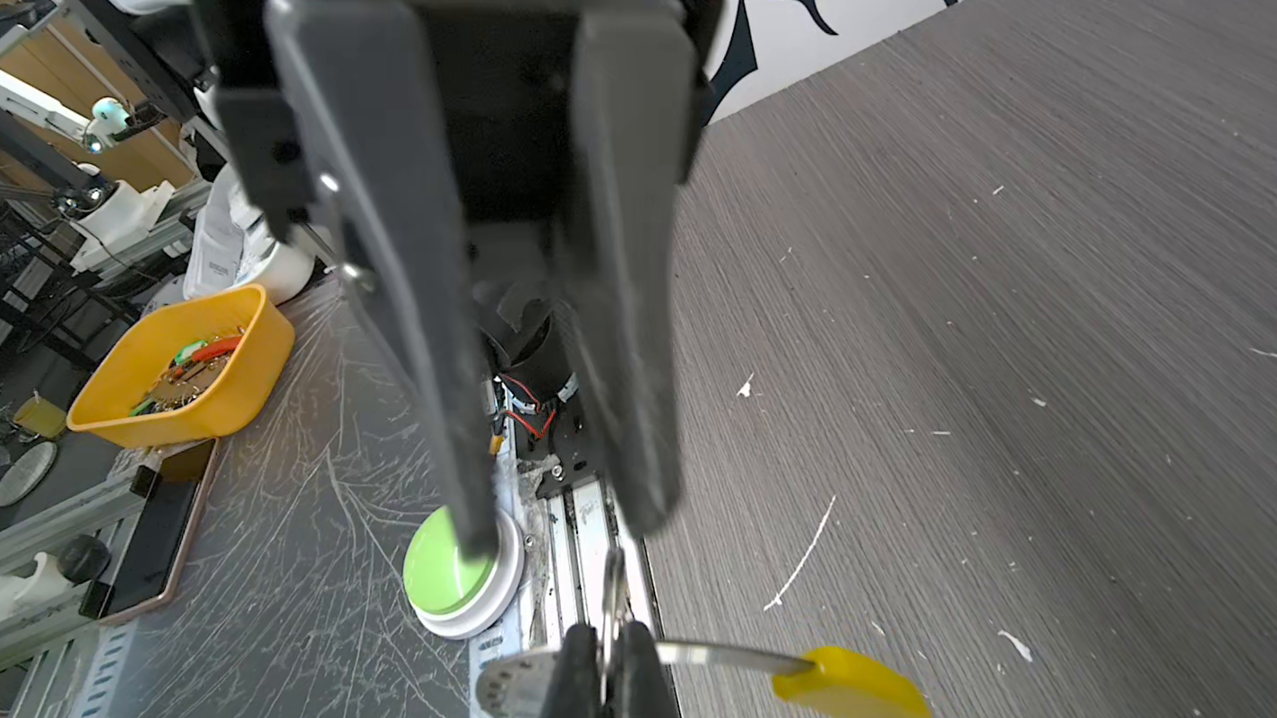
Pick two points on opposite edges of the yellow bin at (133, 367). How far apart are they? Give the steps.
True size ≈ 25.9 cm
Edge pixels: (74, 403), (292, 345)
Apparent size = √((292 − 74)² + (403 − 345)²) = 226 px
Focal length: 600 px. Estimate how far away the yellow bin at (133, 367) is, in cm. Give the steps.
Depth = focal length × true size ÷ apparent size = 600 × 25.9 ÷ 226 = 68.8 cm
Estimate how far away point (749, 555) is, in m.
0.375
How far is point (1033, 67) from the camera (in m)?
0.529
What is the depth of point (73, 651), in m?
0.545
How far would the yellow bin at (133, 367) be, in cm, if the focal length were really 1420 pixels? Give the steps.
Depth = focal length × true size ÷ apparent size = 1420 × 25.9 ÷ 226 = 162.7 cm
